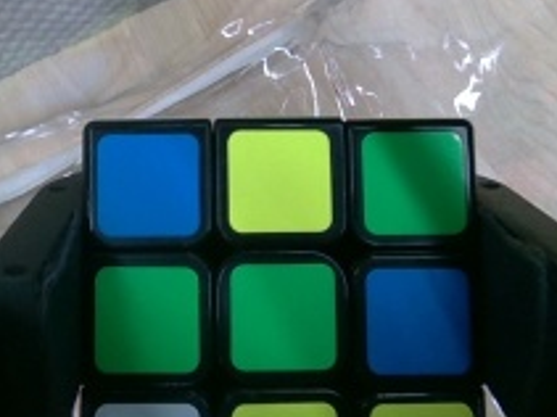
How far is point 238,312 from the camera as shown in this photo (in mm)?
82

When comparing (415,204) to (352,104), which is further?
(352,104)

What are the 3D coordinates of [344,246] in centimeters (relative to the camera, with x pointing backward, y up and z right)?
(-8.5, -0.5, 0.9)

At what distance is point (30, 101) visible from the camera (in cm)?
21.8

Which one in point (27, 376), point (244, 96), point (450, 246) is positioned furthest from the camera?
point (244, 96)

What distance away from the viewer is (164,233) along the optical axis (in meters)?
0.082

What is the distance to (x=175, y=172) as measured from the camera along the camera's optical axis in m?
0.082

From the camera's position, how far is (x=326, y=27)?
0.751 feet

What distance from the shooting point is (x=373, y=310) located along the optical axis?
84mm

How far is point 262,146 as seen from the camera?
8.3cm

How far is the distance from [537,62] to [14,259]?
0.228m

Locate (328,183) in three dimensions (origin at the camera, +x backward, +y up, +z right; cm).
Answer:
(-8.4, 0.4, 0.7)

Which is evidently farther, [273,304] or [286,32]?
[286,32]

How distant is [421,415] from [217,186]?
42mm

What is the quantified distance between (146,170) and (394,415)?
48 millimetres

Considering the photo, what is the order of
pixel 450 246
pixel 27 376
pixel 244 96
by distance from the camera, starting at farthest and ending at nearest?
pixel 244 96, pixel 450 246, pixel 27 376

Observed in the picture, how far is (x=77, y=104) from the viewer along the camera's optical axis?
220 mm

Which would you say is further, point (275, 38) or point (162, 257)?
point (275, 38)

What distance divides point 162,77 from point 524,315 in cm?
17.9

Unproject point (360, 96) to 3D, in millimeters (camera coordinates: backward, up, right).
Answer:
(-232, 45, 32)

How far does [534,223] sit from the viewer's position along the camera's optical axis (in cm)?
8.3

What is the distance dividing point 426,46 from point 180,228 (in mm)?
182

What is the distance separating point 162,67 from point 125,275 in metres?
0.159
